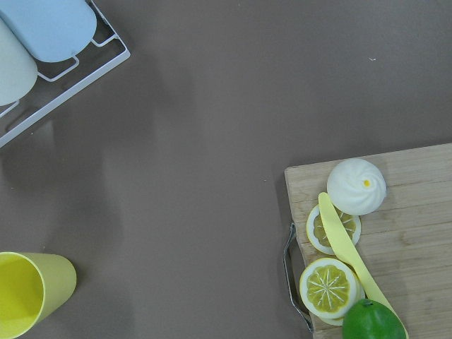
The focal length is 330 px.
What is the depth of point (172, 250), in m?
0.373
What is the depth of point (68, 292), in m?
0.351
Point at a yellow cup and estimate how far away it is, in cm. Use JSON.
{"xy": [28, 289], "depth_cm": 36.7}
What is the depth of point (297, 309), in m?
0.355
